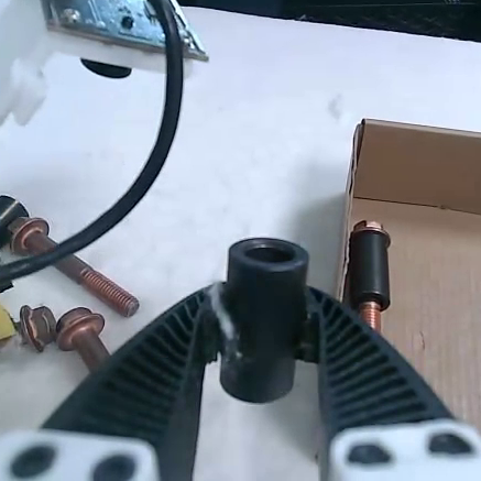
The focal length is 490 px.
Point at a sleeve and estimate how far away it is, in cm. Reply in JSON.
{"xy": [265, 284], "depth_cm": 11.6}
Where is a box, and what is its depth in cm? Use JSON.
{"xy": [472, 167], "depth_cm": 30.1}
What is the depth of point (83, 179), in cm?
32.8
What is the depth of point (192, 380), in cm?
10.1
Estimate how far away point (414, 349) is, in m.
0.256
